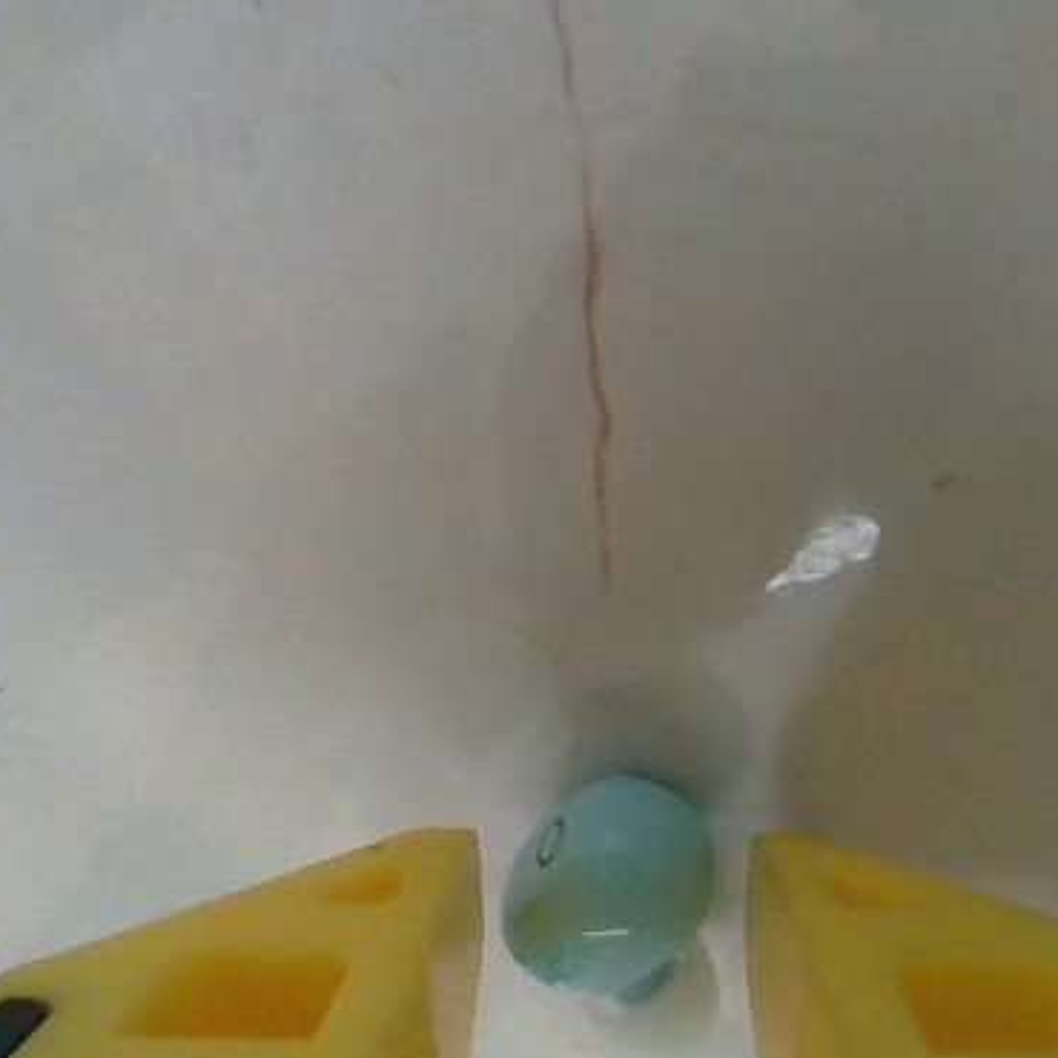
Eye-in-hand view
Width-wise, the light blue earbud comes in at 0.6 inches.
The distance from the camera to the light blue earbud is 3.5 inches.
